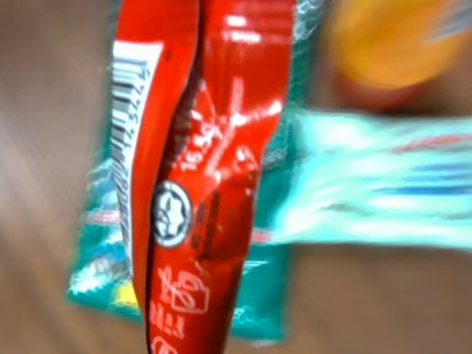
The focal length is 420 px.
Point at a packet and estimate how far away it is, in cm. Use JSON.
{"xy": [408, 181], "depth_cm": 22.9}
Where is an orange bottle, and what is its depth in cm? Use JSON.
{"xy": [399, 39], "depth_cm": 18.4}
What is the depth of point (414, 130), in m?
0.233
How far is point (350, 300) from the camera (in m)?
0.253
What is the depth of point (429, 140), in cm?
23.0
